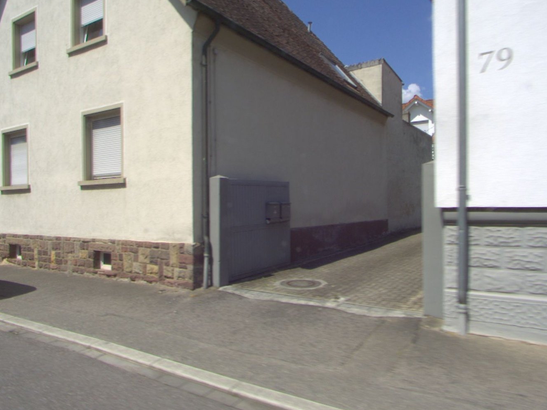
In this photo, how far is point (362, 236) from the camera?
13.2 meters

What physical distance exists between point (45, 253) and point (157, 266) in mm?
3809

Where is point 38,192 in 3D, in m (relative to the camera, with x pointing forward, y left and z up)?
(9.66, 5.62, 0.29)

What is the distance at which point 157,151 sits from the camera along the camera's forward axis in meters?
7.40

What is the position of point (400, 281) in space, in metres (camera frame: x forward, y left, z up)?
(7.39, -2.31, -1.34)

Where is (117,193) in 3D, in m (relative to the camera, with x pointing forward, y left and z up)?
(8.03, 3.11, 0.22)

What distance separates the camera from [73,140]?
28.9ft

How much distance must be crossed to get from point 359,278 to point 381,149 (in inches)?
327

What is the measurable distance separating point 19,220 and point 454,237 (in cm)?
1011

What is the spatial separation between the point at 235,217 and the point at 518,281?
15.2 feet

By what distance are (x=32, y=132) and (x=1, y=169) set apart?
177cm

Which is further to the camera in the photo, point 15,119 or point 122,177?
point 15,119

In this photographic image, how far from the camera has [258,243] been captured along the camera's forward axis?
8128 mm

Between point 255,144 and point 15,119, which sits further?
point 15,119

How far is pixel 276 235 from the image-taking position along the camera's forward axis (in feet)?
28.4

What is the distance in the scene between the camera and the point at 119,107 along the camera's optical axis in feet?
26.1

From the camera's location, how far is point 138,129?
768 centimetres

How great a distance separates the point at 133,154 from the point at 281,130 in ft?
10.8

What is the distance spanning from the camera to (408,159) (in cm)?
1803

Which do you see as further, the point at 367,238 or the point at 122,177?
the point at 367,238

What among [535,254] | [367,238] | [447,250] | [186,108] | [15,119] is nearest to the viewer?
[535,254]

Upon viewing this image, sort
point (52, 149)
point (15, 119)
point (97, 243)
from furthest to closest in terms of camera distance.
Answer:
point (15, 119)
point (52, 149)
point (97, 243)

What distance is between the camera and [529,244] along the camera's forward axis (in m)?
4.24
